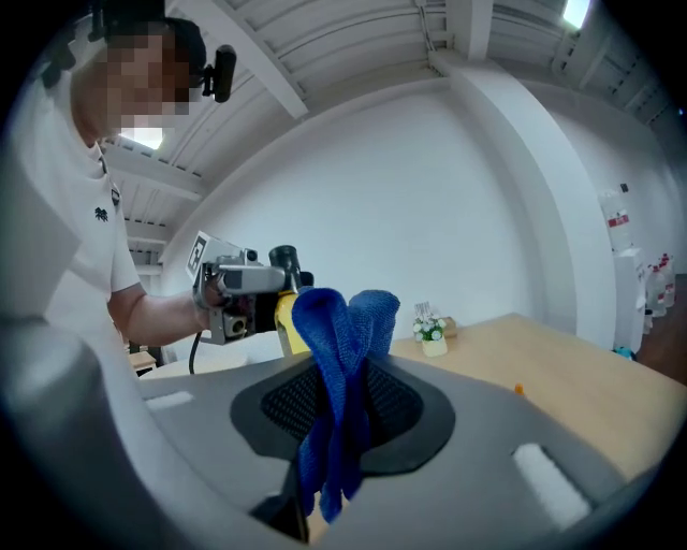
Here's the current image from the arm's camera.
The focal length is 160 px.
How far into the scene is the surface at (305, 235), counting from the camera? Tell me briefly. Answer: Depth: 1.12 m.
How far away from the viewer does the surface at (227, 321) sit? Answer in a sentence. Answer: I'd estimate 0.17 m.
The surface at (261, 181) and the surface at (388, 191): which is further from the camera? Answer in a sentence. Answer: It would be the surface at (261, 181).
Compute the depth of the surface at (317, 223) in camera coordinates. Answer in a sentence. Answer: The camera is 1.09 m from the surface at (317, 223).
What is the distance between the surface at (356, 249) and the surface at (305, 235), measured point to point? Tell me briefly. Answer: 0.40 m
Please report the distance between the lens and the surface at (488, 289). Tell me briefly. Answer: About 0.74 m from the camera.
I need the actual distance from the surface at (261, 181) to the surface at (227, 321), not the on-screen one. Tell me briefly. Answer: Roughly 1.58 m.
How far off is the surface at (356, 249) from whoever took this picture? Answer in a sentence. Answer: I'd say 1.00 m.
